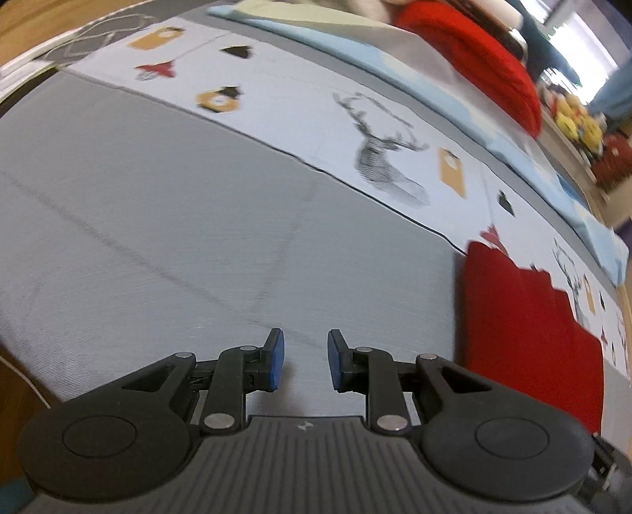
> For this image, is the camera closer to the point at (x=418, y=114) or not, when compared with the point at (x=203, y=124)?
No
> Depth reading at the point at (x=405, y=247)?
13.0 inches
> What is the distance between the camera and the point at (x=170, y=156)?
10.9 inches
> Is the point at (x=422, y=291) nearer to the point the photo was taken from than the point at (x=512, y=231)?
Yes
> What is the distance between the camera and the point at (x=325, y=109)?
16.1 inches
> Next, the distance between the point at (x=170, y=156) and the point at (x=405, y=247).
11.1 inches
